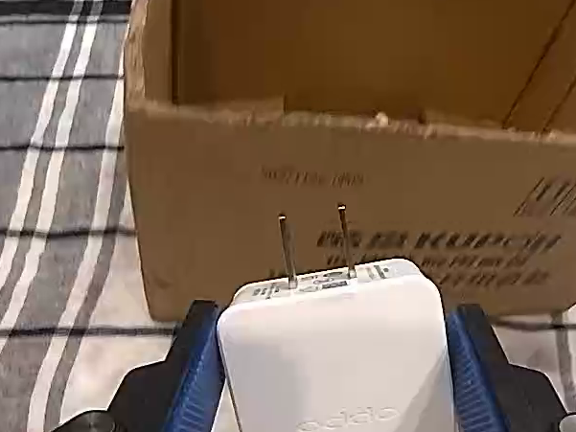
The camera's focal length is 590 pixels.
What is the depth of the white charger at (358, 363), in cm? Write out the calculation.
Actual size ≈ 4.3 cm
Endpoints: (229, 383), (447, 350)
Size in pixels = sqrt((447 - 229)^2 + (383 - 350)^2) = 220 px
Distance from the camera = focal length * actual size / size in pixels = 590 * 4.3 / 220 = 11.5 cm
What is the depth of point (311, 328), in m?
0.109
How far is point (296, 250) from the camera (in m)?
0.220
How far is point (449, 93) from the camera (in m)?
0.367
